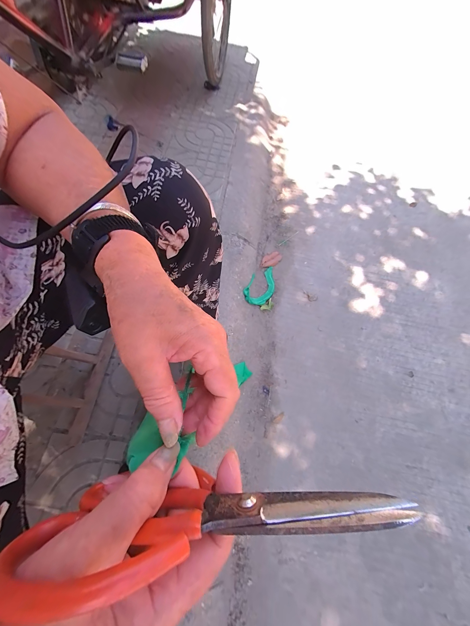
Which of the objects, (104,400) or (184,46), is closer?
(104,400)

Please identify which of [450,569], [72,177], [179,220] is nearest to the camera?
[72,177]

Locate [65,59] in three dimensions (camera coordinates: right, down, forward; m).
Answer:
(-0.541, -0.808, 0.698)

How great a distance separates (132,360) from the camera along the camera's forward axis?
0.463 ft

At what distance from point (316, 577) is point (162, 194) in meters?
0.897

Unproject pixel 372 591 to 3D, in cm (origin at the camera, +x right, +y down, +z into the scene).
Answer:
(34.4, 69.6, 54.6)

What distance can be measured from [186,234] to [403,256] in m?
1.030

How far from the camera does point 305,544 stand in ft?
1.900

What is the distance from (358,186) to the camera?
1047mm

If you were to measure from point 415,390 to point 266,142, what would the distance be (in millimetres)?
1239

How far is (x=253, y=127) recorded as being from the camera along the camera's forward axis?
1.064 metres

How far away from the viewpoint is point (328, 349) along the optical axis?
30.41 inches

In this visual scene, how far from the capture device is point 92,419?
1.930ft

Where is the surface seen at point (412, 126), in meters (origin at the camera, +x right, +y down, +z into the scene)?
(0.651, -0.683, 0.802)

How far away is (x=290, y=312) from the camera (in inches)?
32.42

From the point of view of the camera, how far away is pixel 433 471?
64.5 cm

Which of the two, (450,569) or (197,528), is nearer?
(197,528)

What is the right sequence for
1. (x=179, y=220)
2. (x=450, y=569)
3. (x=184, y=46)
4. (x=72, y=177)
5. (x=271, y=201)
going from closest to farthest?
(x=72, y=177)
(x=179, y=220)
(x=450, y=569)
(x=271, y=201)
(x=184, y=46)

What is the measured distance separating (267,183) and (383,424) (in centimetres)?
106.7

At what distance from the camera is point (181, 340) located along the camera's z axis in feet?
0.478

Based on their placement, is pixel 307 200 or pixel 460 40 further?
pixel 307 200

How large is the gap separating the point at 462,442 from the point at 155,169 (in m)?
1.055

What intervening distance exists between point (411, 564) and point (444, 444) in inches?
12.88
